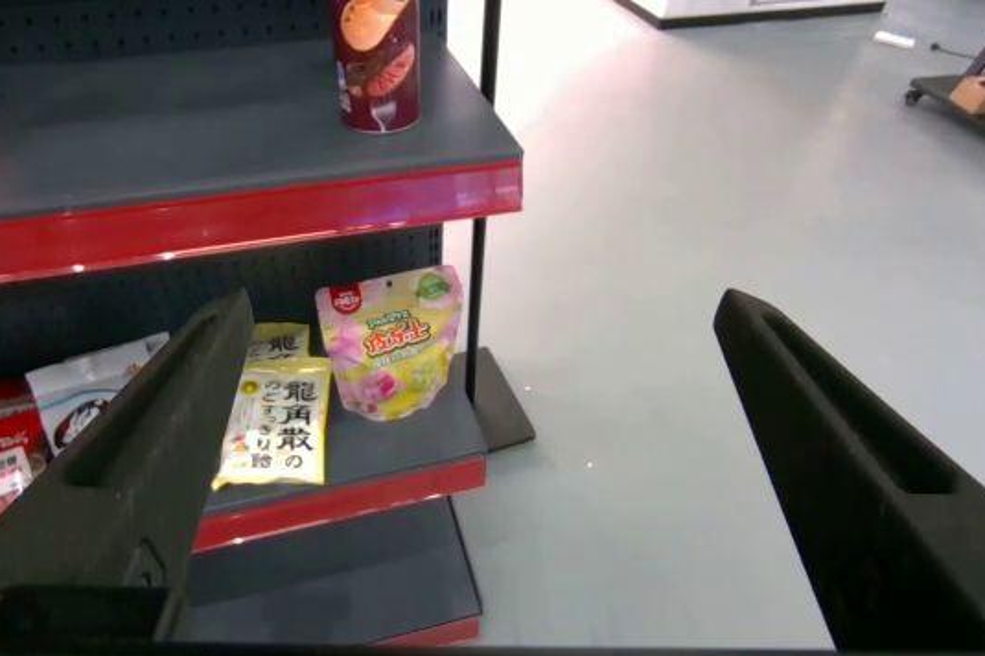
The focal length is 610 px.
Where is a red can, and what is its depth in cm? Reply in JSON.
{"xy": [365, 102], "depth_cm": 48.1}
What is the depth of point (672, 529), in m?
1.339
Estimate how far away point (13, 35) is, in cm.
59.3
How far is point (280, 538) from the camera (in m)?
1.155
